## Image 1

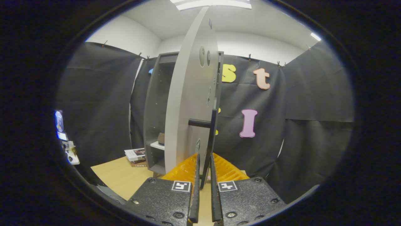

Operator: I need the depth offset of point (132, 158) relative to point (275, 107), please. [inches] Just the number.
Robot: -10.1
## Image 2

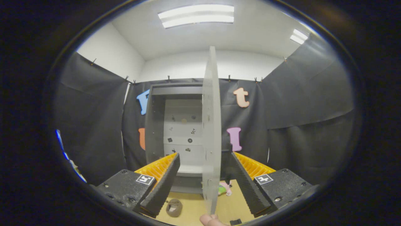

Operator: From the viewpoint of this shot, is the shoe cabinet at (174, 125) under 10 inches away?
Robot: nope
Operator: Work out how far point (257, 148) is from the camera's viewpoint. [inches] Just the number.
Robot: 38.0
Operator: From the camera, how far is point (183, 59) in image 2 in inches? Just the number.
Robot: 70.2
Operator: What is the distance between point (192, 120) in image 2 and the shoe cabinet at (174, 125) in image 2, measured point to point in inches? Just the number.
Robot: 6.6
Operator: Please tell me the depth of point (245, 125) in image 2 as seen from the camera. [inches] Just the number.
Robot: 40.7
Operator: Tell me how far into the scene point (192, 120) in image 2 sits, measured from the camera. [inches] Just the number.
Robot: 32.8
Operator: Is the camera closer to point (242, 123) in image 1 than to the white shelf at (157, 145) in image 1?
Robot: nope
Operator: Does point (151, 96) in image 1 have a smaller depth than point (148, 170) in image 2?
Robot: nope
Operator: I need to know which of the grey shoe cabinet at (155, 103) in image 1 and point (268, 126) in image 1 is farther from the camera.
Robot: point (268, 126) in image 1
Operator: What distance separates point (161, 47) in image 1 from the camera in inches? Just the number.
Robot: 62.2
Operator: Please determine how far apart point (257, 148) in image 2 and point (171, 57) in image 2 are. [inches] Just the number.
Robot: 96.5
